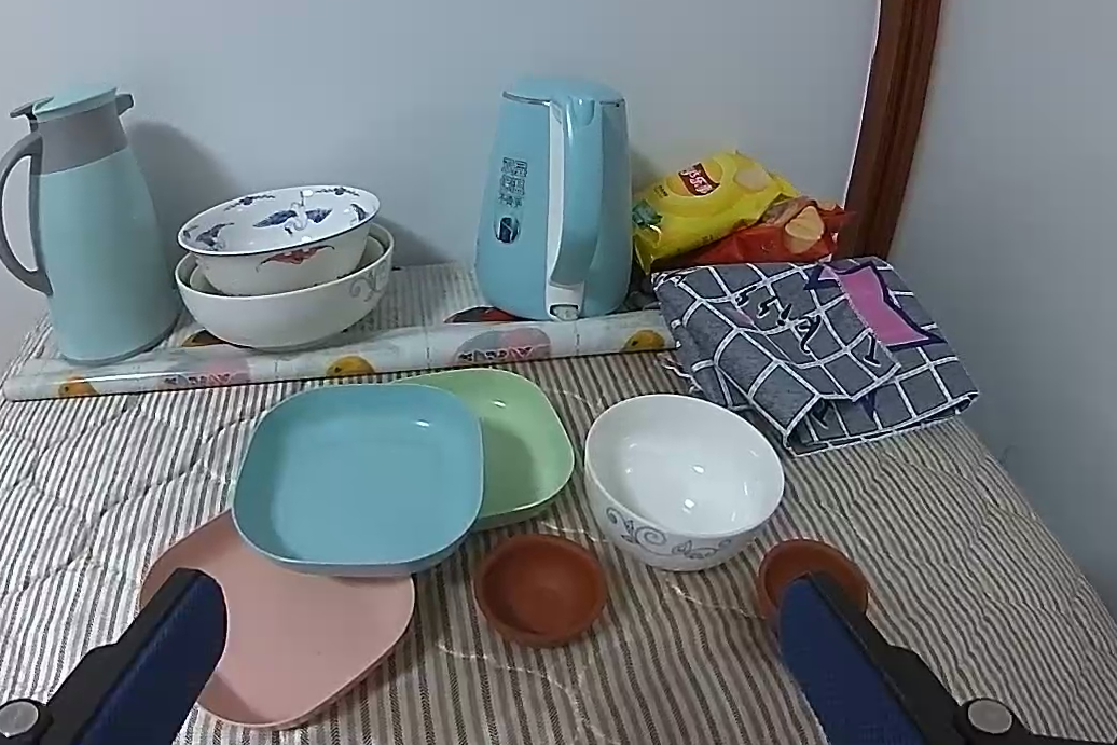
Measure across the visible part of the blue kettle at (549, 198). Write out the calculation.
Real size: about 12.6 cm
Edge pixels: (486, 195), (630, 203)
Apparent size = sqrt((630 - 486)^2 + (203 - 195)^2) = 144 px
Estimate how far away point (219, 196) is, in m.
0.611
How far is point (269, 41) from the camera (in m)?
0.538
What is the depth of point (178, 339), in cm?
57.1
